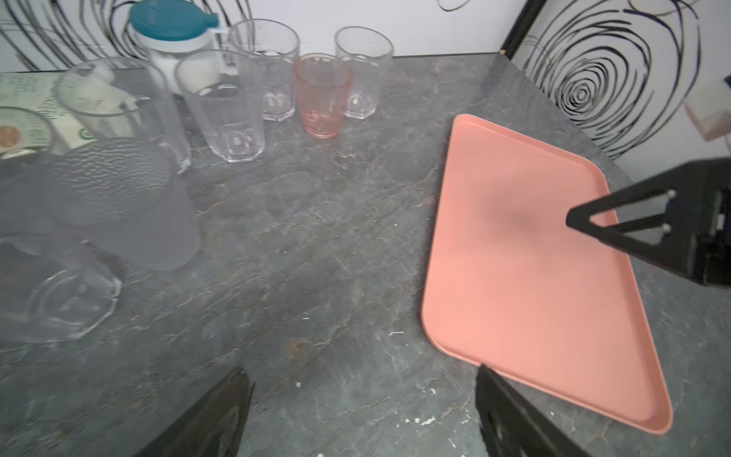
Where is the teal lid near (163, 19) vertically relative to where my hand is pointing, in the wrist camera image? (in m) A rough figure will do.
0.17 m up
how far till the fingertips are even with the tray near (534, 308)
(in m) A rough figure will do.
0.17 m
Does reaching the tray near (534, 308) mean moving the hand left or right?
right
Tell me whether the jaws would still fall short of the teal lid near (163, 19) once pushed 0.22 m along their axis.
yep
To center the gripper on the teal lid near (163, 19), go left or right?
left
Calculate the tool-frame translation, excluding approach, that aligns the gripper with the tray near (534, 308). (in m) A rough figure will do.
0.20 m right; 0.12 m down
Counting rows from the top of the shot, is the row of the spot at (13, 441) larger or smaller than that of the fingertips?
larger
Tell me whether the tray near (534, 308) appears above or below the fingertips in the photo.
above
